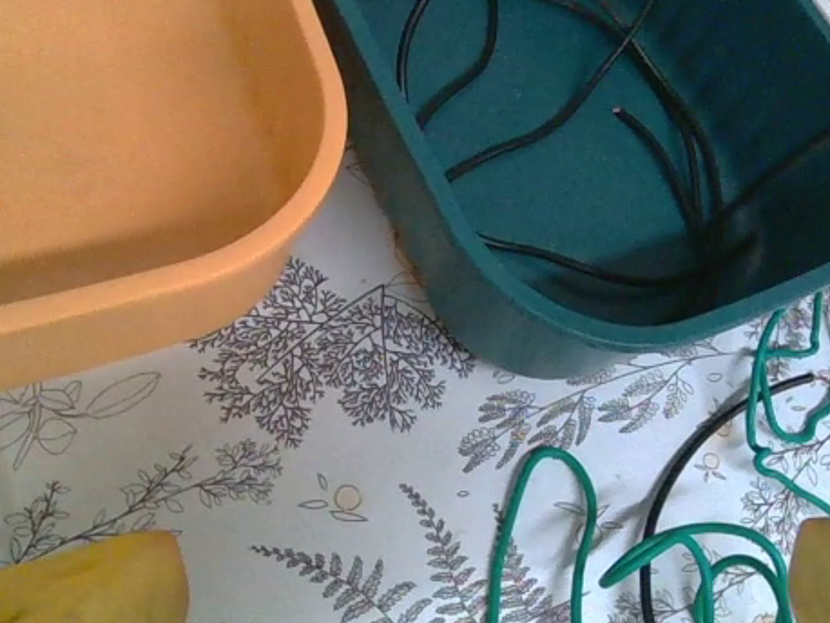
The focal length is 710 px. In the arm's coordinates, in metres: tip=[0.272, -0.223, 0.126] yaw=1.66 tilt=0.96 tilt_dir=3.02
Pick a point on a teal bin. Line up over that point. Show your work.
Teal bin: pixel (740, 40)
Spot straight below the gripper: (369, 615)
Offset right in the image ≈ 0.122 m
Offset up in the image ≈ 0.196 m
Image right, in the arm's axes = (cos(yaw), sin(yaw)) = (cos(1.66), sin(1.66)) = (-0.089, 0.996)
Image up, in the arm's axes = (-sin(yaw), cos(yaw)) = (-0.996, -0.089)
Move = offset right × image right + offset up × image up = 0.122 × (-0.089, 0.996) + 0.196 × (-0.996, -0.089) = (-0.206, 0.104) m
Target = tip + move = (0.272, -0.223) + (-0.206, 0.104) = (0.066, -0.119) m
Length of the move = √((-0.206)² + 0.104²) = 0.231 m
Already lined up (within 0.02 m)? 0.231 ≥ 0.02, so no
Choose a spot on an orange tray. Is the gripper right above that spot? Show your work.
Orange tray: pixel (118, 107)
Spot straight below the gripper: (369, 615)
Offset right in the image ≈ -0.090 m
Offset up in the image ≈ 0.147 m
Image right, in the arm's axes = (cos(yaw), sin(yaw)) = (cos(1.66), sin(1.66)) = (-0.089, 0.996)
Image up, in the arm's axes = (-sin(yaw), cos(yaw)) = (-0.996, -0.089)
Move = offset right × image right + offset up × image up = -0.090 × (-0.089, 0.996) + 0.147 × (-0.996, -0.089) = (-0.138, -0.103) m
Target = tip + move = (0.272, -0.223) + (-0.138, -0.103) = (0.134, -0.326) m
Length of the move = √((-0.138)² + (-0.103)²) = 0.172 m
Lined up (within 0.02 m)? 0.172 ≥ 0.02, so no
